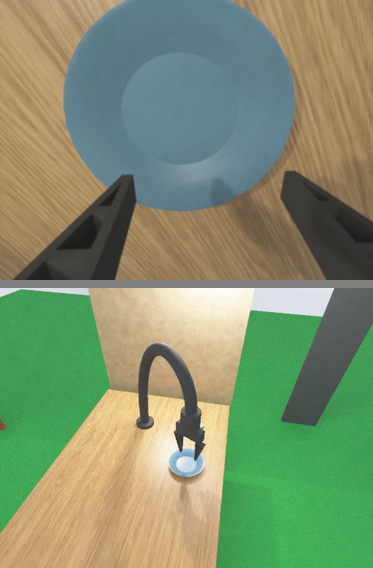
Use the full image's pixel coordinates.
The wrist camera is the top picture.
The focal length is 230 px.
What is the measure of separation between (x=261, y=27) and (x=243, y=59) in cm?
2.2

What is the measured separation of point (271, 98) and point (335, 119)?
2.56 inches

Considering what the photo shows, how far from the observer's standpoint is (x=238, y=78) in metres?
0.161

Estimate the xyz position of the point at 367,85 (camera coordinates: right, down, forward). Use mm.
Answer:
(134, -40, 172)

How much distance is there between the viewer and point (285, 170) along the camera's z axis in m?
0.201

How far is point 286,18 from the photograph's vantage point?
0.153 meters

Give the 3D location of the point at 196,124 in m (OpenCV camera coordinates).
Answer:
(0.008, -0.012, 0.178)

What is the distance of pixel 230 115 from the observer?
6.92 inches

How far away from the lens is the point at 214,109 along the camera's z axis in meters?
0.174

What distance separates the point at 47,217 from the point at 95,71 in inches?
6.06

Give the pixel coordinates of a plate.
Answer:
(179, 100)

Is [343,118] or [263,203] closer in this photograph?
[343,118]

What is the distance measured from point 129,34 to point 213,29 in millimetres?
52

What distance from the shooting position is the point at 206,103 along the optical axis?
6.75 inches

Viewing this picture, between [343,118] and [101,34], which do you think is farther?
[343,118]

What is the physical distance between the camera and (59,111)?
177 millimetres

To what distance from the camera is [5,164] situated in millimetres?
195
